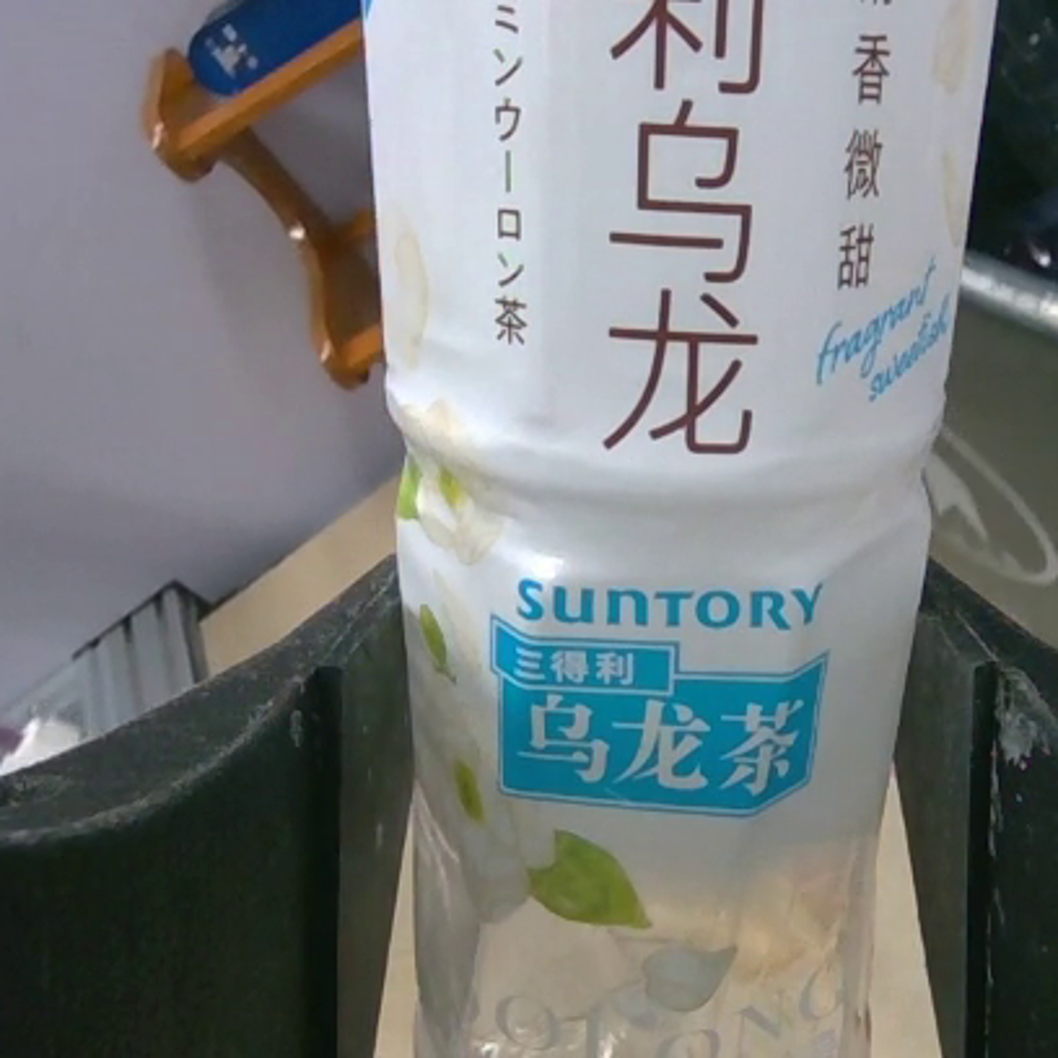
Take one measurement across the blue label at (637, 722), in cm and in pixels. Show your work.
Physical size: about 3.0 cm
Endpoints: (500, 708), (814, 742)
Size in the image = sqrt((814 - 500)^2 + (742 - 708)^2) = 316 px
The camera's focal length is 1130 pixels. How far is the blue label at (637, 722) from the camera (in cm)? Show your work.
Distance = focal length * physical size / size in the image = 1130 * 3.0 / 316 = 10.7 cm
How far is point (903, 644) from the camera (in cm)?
11.2
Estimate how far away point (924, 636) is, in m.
0.116
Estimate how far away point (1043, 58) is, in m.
0.473
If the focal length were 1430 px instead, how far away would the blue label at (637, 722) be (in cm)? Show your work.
Distance = focal length * physical size / size in the image = 1430 * 3.0 / 316 = 13.6 cm
